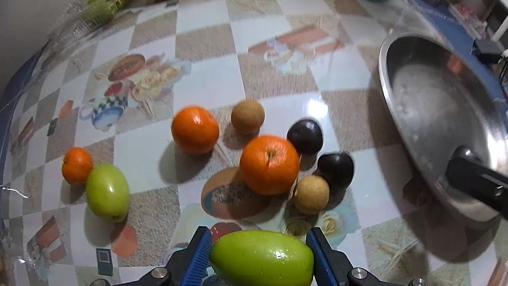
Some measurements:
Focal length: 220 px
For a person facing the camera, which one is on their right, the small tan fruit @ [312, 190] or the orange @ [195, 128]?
the orange
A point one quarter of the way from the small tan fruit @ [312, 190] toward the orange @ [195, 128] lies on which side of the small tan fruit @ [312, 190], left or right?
left
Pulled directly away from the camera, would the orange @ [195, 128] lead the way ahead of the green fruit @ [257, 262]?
yes
